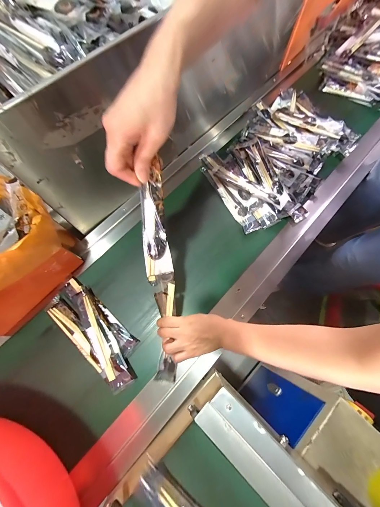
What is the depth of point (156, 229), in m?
0.313
